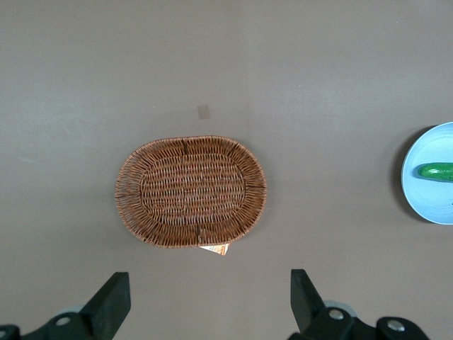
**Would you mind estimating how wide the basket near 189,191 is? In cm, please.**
I'd estimate 30.2 cm.

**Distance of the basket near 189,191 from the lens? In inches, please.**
It's about 22.7 in away.

